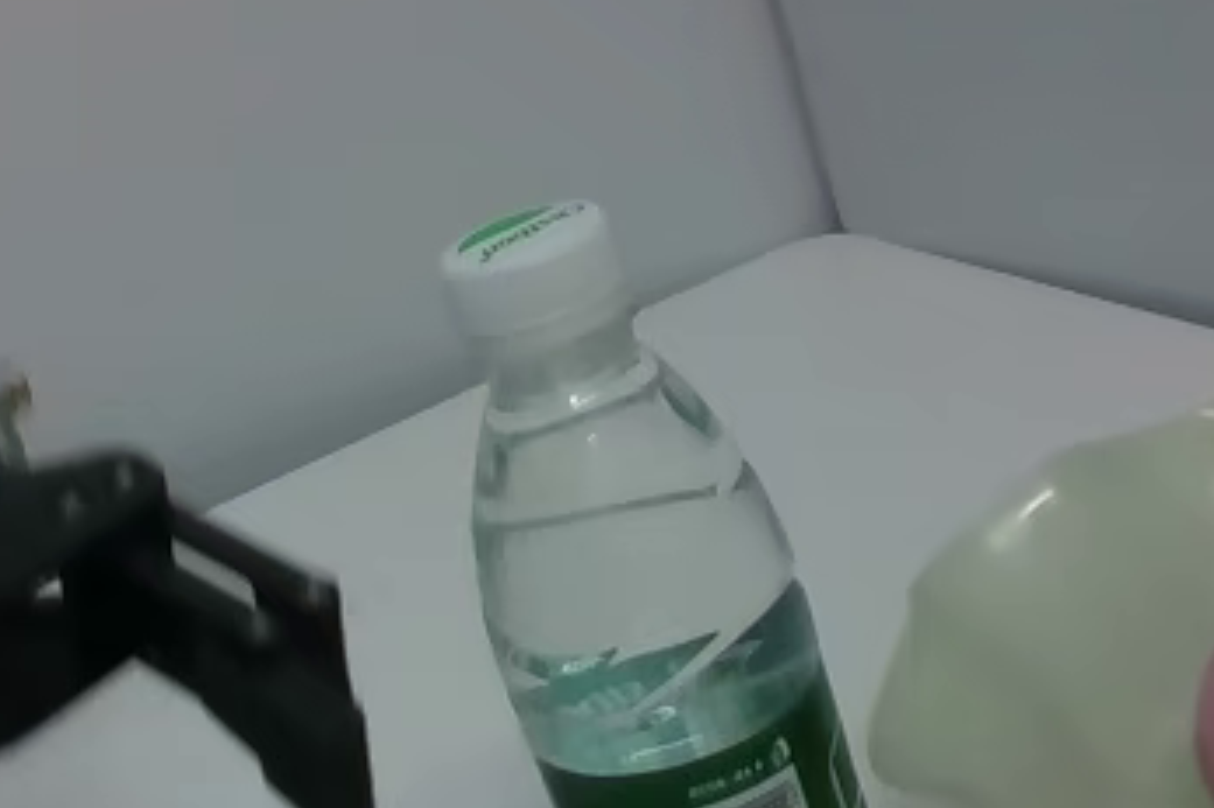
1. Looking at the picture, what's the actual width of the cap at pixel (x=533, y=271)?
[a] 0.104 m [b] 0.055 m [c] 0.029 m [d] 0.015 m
[c] 0.029 m
